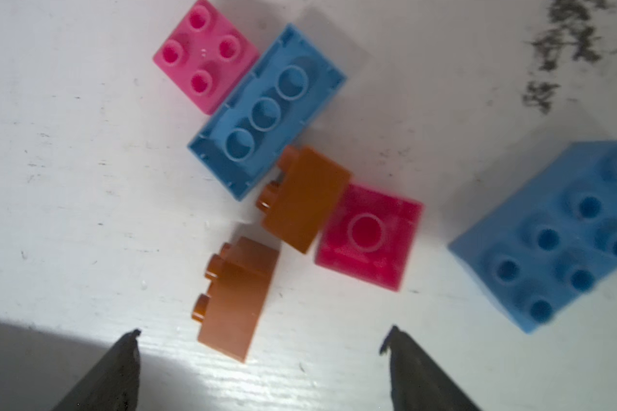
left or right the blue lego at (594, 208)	right
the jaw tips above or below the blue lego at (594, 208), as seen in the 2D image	below
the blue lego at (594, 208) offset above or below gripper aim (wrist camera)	2.5 centimeters up
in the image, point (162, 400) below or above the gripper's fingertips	below
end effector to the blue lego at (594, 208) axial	2.8 centimeters
